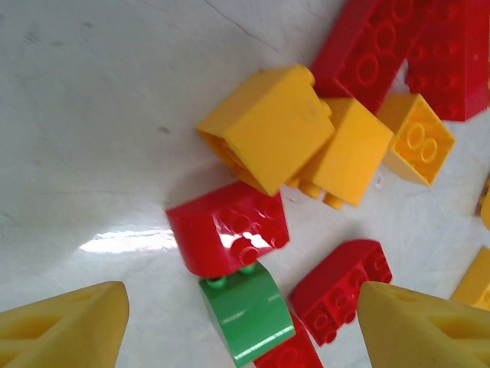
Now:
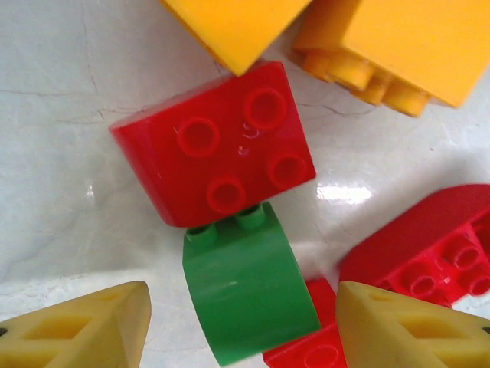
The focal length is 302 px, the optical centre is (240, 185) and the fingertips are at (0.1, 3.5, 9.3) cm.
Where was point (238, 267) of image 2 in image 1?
[245, 301]
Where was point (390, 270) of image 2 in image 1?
[323, 293]
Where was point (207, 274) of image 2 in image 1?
[227, 307]
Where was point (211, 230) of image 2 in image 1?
[224, 277]
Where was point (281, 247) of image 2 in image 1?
[270, 285]
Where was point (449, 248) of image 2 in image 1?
[352, 277]
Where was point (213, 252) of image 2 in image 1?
[228, 292]
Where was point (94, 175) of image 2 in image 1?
[148, 243]
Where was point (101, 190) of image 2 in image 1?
[150, 253]
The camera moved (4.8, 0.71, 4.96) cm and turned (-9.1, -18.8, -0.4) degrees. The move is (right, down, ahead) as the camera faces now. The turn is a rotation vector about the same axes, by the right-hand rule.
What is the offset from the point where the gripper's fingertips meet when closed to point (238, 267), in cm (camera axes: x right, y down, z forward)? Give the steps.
Match in image 1: (245, 301)
Lens distortion: small
With the camera's turn undone = (245, 301) rotated by (9.1, 18.8, 0.4) degrees = (345, 254)
Disparity in x = 345 - 238 = 107 px
Pixels from centre = 345 - 240 = 105 px
Depth = (focal length × move right - pixels from centre × move ahead) / disparity = (302 × 4.8 - 105 × 4.96) / 107 = (1449.6 - 520.8) / 107 = 928.8 / 107 = 8.7 cm
Right of the camera = (x - centre x) × depth / focal length = (238 - 240) × 8.7 / 302 = -0.1 cm
Down from the camera = (y - centre y) × depth / focal length = (267 - 185) × 8.7 / 302 = 2.4 cm
Offset = (right, down, depth) - fingertips = (-0.1, 2.4, 8.7) - (0.1, 3.5, 9.3) = (-0.2, -1.1, -0.6) cm
Between the fingers? maybe
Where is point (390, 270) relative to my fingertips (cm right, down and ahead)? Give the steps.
Match in image 1: (323, 293)
Lens distortion: small
With the camera's turn undone = (323, 293) rotated by (9.1, 18.8, 0.4) degrees = (437, 255)
Disparity in x = 437 - 390 = 47 px
Pixels from centre = 437 - 240 = 197 px
Depth = (focal length × move right - pixels from centre × move ahead) / disparity = (302 × 4.8 - 197 × 4.96) / 47 = (1449.6 - 977.12) / 47 = 472.48 / 47 = 10.1 cm
Right of the camera = (x - centre x) × depth / focal length = (390 - 240) × 10.1 / 302 = 5.0 cm
Down from the camera = (y - centre y) × depth / focal length = (270 - 185) × 10.1 / 302 = 2.8 cm
Offset = (right, down, depth) - fingertips = (5.0, 2.8, 10.1) - (0.1, 3.5, 9.3) = (4.9, -0.7, 0.8) cm
Between the fingers? no
